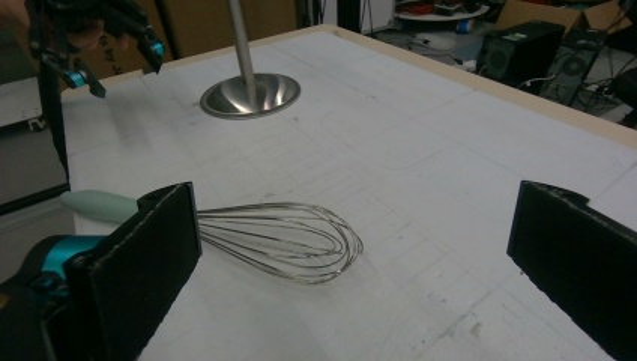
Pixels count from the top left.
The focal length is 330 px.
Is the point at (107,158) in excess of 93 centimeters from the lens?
no
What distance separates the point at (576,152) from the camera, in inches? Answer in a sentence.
Looking through the camera, the point at (576,152) is about 13.3 inches away.
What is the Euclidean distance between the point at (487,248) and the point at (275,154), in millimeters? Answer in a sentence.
The actual distance between the point at (487,248) and the point at (275,154) is close to 226 millimeters.
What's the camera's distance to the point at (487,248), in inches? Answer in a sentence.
Seen from the camera, the point at (487,248) lies at a depth of 9.9 inches.
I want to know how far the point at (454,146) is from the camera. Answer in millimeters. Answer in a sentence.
The range from the camera to the point at (454,146) is 358 millimeters.
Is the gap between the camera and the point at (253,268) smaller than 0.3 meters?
yes
